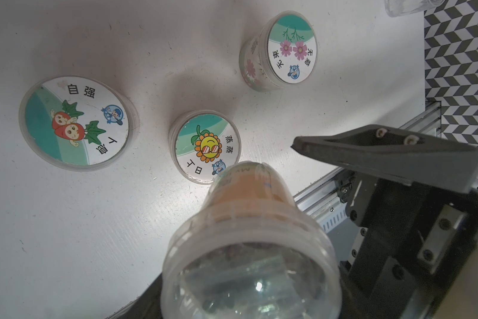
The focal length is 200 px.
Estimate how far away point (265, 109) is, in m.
0.357
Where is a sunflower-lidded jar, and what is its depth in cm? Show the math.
Position in the image: (205, 146)
Endpoints: (176, 165), (230, 120)
Size in pixels = sqrt((230 - 176)**2 + (165 - 120)**2) = 70 px
Physical size ~ 8.2 cm
Distance from the camera = focal length * physical size / size in pixels = 200 * 8.2 / 70 = 23.4 cm
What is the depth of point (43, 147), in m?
0.175
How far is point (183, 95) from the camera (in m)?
0.295
